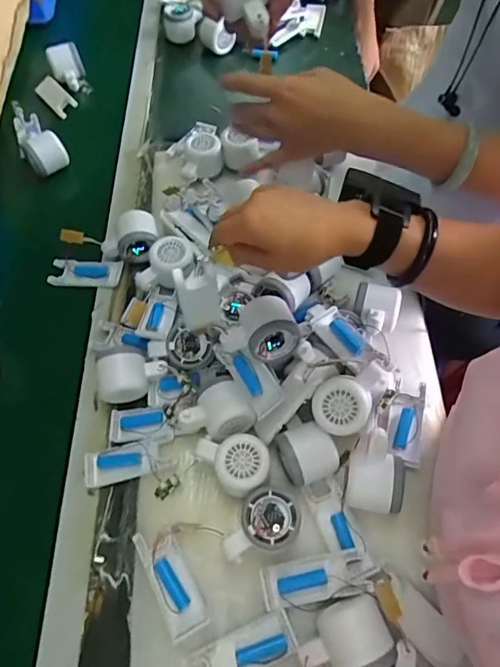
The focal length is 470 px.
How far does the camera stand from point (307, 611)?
451mm

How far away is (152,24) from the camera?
930 millimetres

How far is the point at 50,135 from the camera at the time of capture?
2.399ft

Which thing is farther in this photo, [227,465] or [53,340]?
[53,340]

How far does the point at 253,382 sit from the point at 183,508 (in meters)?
0.155

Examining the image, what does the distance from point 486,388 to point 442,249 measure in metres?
0.148

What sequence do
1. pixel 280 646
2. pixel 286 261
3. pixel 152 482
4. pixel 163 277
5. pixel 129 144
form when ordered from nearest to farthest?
pixel 286 261, pixel 280 646, pixel 152 482, pixel 163 277, pixel 129 144

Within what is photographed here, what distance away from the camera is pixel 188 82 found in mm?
890

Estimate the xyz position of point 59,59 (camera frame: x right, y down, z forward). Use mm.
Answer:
(-338, -487, 829)

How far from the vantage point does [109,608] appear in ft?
1.542

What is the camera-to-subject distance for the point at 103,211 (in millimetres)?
769

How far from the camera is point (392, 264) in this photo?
0.403m

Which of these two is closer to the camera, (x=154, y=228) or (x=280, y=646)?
(x=280, y=646)

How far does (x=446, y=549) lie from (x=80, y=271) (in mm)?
556

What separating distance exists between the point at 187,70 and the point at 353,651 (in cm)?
94.4

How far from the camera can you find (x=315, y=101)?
429mm

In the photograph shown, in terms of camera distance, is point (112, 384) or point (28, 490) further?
point (28, 490)

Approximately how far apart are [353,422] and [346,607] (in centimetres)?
16.8

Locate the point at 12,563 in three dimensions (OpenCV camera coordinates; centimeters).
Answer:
(-37.8, 36.6, 74.3)

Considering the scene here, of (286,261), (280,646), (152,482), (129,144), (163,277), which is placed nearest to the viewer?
(286,261)

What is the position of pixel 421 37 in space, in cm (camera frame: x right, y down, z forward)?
(41.5, -71.6, 112.9)

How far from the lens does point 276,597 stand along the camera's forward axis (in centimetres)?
45.6

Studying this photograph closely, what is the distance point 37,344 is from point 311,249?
58.1 cm
